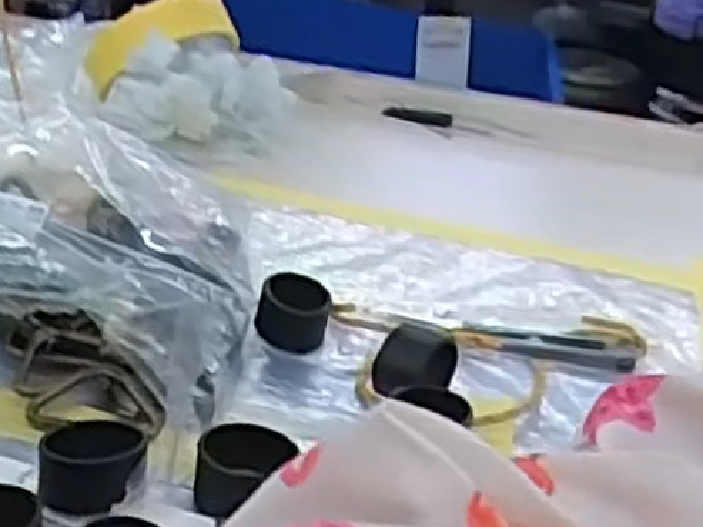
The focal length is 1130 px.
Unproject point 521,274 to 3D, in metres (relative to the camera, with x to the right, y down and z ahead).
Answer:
(0.079, 0.005, 0.535)

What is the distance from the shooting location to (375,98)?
731 millimetres

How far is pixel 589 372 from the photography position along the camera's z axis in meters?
0.443

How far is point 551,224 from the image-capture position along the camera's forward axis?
0.737m

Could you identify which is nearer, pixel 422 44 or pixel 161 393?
pixel 161 393

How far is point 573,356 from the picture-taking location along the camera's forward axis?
455 mm

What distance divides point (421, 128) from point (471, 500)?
533 millimetres

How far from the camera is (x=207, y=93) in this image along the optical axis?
586 mm

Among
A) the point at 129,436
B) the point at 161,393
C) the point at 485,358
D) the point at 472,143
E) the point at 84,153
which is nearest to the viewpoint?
the point at 129,436

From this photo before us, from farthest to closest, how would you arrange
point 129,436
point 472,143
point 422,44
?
point 422,44 > point 472,143 > point 129,436

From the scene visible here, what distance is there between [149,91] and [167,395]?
26.1 cm

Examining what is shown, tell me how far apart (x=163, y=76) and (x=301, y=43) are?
1826mm

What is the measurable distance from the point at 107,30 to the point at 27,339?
0.896 ft

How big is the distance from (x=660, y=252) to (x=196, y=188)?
0.363m

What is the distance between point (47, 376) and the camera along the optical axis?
0.382 m

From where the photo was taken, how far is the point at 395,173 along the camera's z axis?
2.351 feet

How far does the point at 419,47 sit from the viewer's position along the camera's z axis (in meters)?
2.473

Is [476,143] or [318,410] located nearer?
[318,410]

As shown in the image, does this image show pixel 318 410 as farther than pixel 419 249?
No

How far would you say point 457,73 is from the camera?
2565 mm

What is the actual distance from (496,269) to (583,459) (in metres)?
0.303

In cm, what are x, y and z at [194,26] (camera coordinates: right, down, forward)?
(-8.9, -13.4, 64.3)

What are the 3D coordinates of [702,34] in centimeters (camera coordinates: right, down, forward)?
(75.1, -48.9, 249.2)
